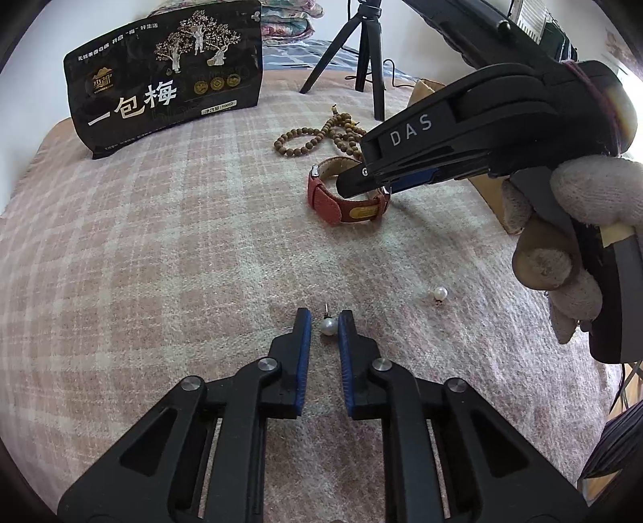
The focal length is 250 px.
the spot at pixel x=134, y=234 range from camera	13.6 centimetres.
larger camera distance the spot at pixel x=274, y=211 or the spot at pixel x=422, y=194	The spot at pixel x=422, y=194.
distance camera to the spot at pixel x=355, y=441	9.2 centimetres.
